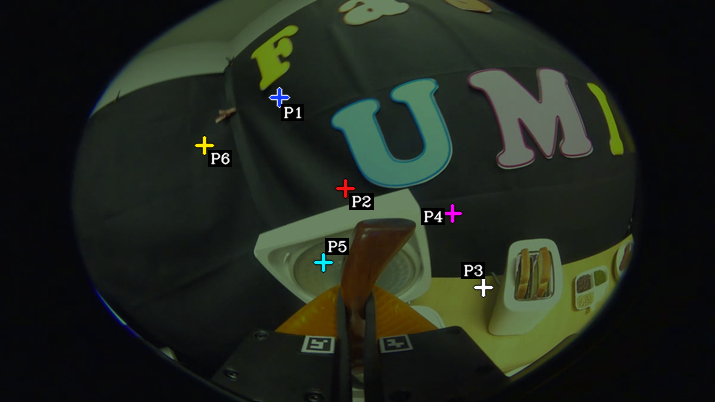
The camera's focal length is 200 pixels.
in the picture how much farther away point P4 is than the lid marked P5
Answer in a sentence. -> The depth of point P4 exceeds that of the lid marked P5 by 0.255 meters.
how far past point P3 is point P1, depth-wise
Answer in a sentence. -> The distance from the camera to point P1 minus the distance to point P3 comes out to 0.083 meters.
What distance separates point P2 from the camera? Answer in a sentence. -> Point P2 has a depth from the camera of 0.585 meters.
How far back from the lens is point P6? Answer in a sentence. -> Point P6 is at a depth of 0.565 meters.
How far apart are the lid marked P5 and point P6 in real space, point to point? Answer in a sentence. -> The lid marked P5 and point P6 are 0.746 meters apart.
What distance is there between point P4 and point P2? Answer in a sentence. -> In the real scene, point P4 and point P2 are separated by 0.337 meters, point to point.
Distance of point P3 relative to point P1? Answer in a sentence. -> The 3D distance between point P1 and point P3 comes to 0.905 meters.
